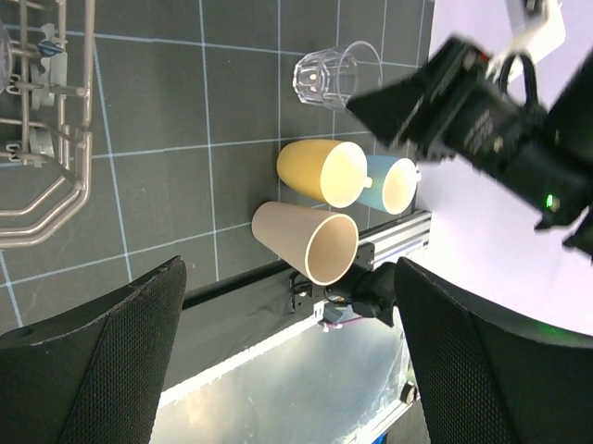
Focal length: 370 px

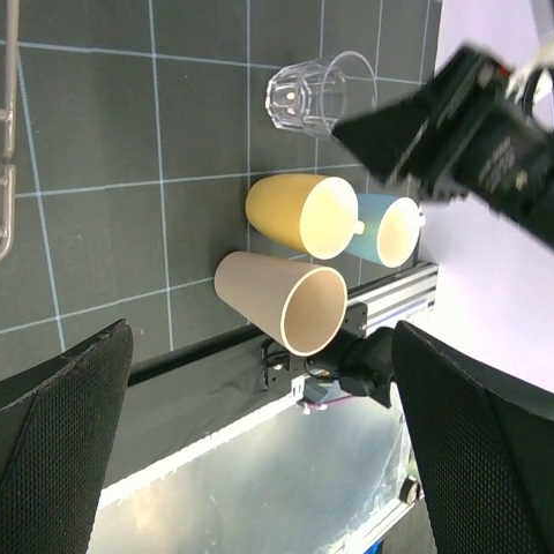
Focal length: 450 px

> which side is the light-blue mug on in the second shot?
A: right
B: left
A
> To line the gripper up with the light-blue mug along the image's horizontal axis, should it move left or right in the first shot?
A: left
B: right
B
